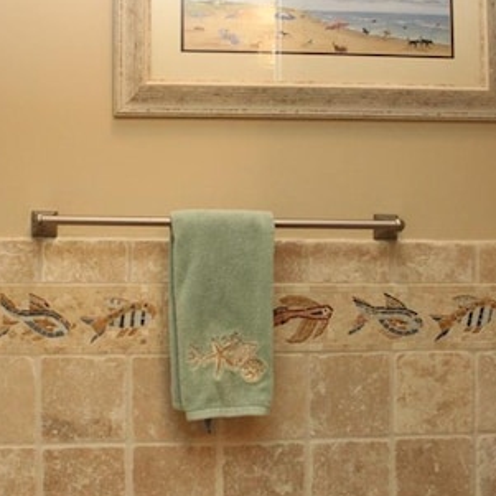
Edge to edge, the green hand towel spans 17 cm.
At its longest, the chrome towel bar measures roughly 64 cm.
